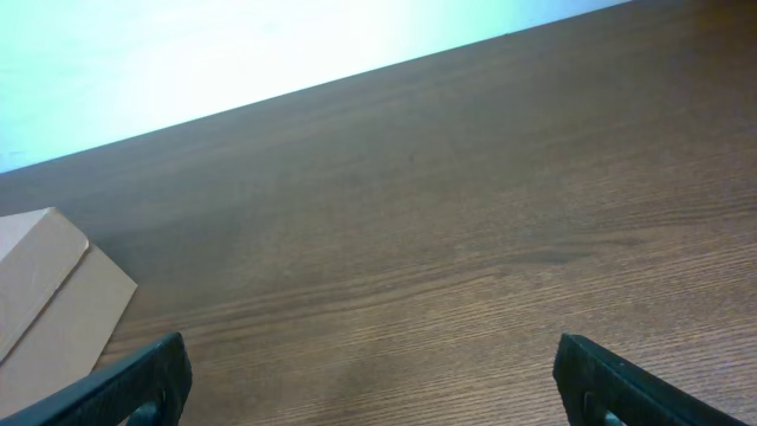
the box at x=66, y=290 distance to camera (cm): 28
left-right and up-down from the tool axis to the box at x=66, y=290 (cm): left 23, down 10
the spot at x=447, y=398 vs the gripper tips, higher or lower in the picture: lower
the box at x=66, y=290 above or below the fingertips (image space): above
